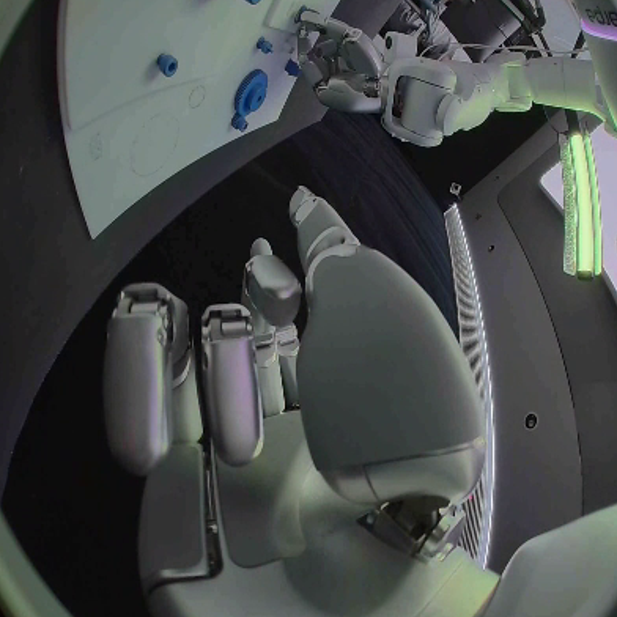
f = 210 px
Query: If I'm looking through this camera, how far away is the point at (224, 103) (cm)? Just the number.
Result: 20.8
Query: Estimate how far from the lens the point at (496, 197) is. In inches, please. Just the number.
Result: 68.8
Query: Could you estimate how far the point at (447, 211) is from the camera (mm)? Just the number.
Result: 2602
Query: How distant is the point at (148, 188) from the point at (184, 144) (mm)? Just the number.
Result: 61
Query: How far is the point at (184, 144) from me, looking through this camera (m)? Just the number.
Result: 0.201
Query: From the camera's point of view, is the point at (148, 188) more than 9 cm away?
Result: yep
